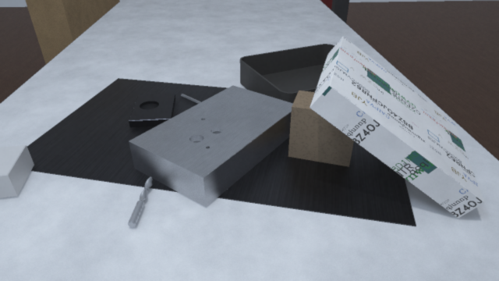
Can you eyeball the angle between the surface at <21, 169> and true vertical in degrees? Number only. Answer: 0
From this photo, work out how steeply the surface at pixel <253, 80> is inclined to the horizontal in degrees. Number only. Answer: 90
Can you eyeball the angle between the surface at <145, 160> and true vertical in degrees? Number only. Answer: 0
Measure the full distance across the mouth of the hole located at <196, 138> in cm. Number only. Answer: 1.5
